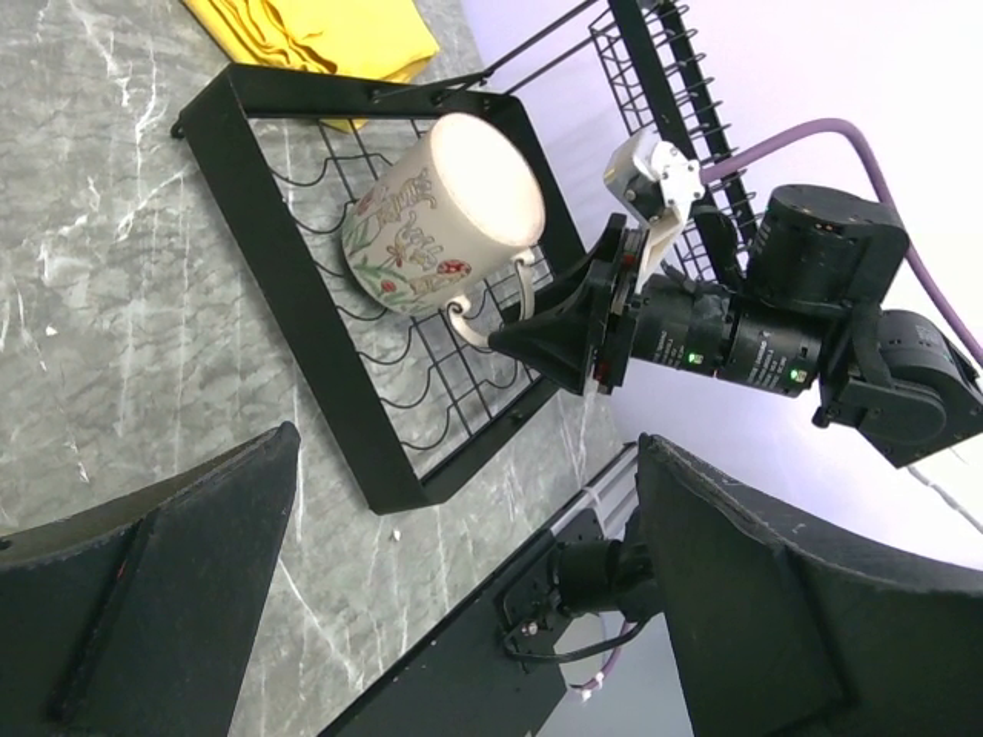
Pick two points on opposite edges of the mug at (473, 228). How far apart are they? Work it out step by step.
True span ≈ 14.0 cm
Endpoints: (393, 309), (531, 171)
Apparent span = √((531 - 393)² + (309 - 171)²) = 195 px
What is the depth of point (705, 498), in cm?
10.2
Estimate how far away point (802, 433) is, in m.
0.709
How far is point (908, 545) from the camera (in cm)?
68.1
